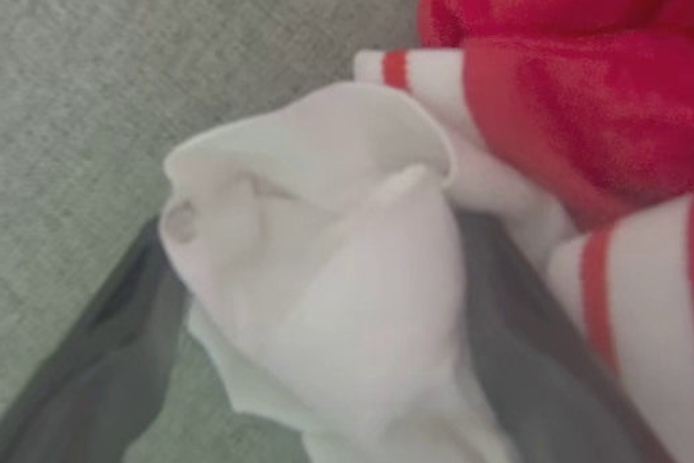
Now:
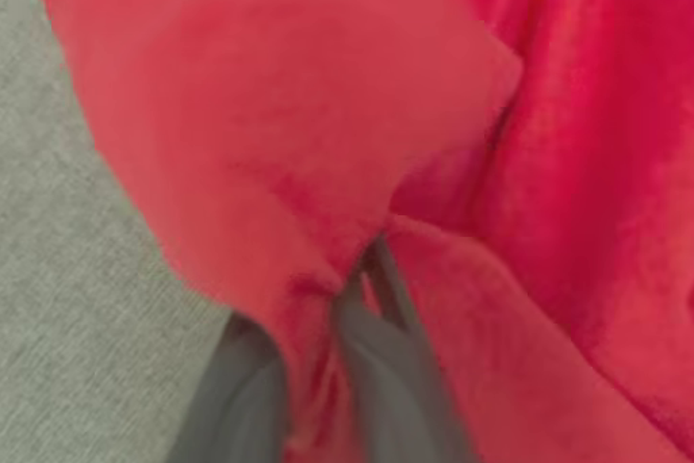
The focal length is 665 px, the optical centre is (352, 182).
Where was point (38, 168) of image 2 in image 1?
out of view
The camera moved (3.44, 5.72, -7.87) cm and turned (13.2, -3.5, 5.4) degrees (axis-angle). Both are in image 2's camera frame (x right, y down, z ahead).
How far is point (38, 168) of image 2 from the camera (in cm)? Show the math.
In image 1: out of view, so can't triangulate
Depth by eye ≈ 19.1 cm
